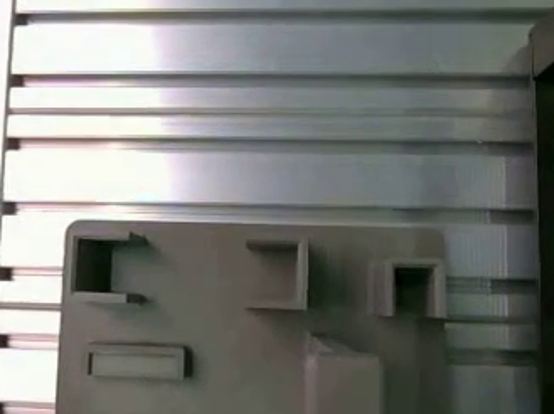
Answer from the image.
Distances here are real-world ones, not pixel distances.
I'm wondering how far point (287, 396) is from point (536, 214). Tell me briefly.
Looks like 0.168 meters.
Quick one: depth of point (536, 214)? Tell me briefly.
About 0.372 meters from the camera.
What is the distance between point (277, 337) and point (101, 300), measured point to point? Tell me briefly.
About 0.100 meters, straight-line.
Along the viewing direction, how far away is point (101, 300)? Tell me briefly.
It's 0.357 meters away.
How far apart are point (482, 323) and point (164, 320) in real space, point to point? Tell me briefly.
It's about 0.178 meters.
